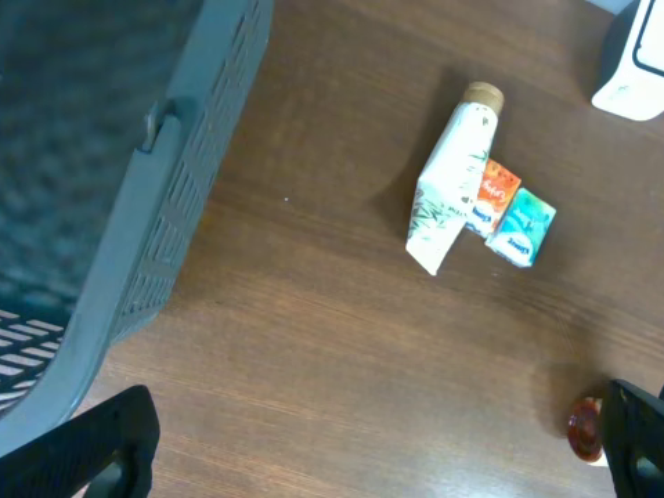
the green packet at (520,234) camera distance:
490 millimeters.
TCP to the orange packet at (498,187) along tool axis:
404 millimeters.
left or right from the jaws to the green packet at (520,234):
Right.
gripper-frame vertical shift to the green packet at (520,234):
Down 128 millimeters.
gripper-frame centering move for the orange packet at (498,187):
Right 128 millimeters; down 83 millimeters.
